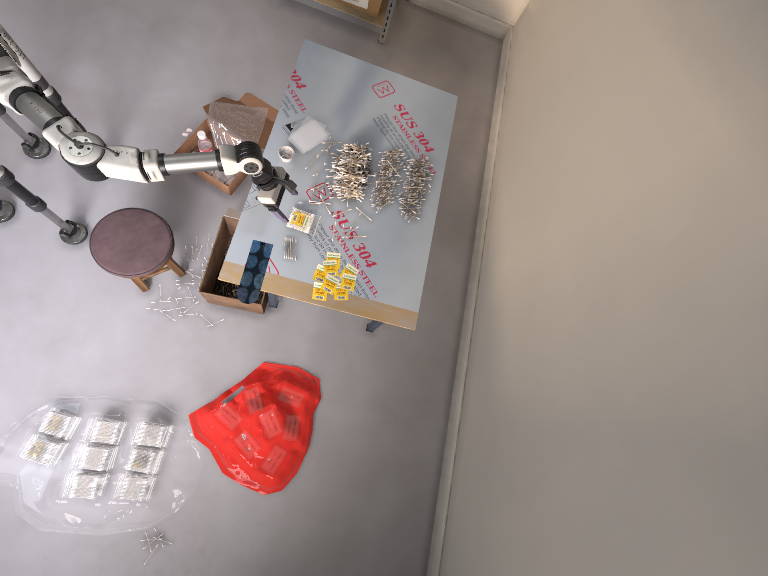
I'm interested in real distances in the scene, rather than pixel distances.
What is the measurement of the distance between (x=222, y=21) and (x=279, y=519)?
243.8cm

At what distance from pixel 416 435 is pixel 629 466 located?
100.4cm

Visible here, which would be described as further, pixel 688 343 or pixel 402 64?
pixel 402 64

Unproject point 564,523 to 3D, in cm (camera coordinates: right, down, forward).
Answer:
(45.8, 59.7, 97.7)

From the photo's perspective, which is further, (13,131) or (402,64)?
(402,64)

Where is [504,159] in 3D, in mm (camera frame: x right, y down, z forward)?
(626, -668, 2003)

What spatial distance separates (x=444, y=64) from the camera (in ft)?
7.712

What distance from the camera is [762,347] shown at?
66.1cm

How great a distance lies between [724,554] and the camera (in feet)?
2.083

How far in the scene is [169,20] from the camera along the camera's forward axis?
1.983 meters

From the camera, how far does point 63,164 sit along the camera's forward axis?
1.675 metres

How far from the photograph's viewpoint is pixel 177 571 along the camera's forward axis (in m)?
1.399

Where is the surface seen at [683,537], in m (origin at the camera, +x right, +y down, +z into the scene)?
(0.545, 0.454, 0.702)

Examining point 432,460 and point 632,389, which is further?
point 432,460

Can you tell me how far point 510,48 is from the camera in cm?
238.0

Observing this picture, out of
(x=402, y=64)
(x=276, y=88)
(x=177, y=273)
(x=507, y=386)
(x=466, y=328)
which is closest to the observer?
(x=507, y=386)

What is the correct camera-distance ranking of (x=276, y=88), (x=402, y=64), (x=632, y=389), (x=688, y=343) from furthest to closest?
(x=402, y=64), (x=276, y=88), (x=632, y=389), (x=688, y=343)

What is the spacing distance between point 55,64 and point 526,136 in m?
2.215

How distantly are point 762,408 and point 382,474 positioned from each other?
52.63 inches

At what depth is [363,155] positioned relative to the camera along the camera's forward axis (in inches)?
52.89

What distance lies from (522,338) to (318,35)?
78.63 inches

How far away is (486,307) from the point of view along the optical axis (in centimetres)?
174.3

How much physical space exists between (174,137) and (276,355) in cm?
114.5
